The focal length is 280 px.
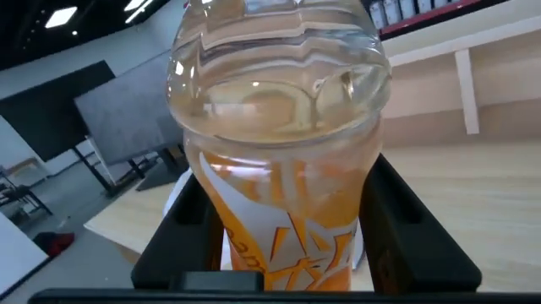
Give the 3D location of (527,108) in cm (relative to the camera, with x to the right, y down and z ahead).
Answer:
(46.3, -7.9, 48.2)

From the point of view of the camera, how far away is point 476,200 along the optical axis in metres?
0.38

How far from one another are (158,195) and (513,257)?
0.88m

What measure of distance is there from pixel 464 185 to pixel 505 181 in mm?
48

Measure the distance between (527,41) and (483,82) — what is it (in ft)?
0.29

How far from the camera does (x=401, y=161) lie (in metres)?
0.52

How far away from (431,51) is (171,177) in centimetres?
84.7

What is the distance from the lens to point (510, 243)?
313 mm

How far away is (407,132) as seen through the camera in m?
0.59

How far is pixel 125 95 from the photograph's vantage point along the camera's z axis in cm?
97.8

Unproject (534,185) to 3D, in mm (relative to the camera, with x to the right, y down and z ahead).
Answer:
(353, 42, 359)

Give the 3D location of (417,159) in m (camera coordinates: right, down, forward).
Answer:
(0.277, 0.012, 0.506)

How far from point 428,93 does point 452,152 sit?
17.2 centimetres

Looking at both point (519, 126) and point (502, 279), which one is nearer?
point (502, 279)

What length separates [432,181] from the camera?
0.44m

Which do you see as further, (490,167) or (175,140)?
(175,140)

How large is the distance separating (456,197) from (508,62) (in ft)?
0.92

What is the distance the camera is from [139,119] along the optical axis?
3.252ft

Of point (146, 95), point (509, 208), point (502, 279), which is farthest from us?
point (146, 95)

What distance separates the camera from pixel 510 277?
0.29 m

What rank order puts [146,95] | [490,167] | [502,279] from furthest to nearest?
1. [146,95]
2. [490,167]
3. [502,279]

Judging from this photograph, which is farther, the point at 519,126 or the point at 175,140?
the point at 175,140

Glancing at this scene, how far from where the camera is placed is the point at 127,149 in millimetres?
1052
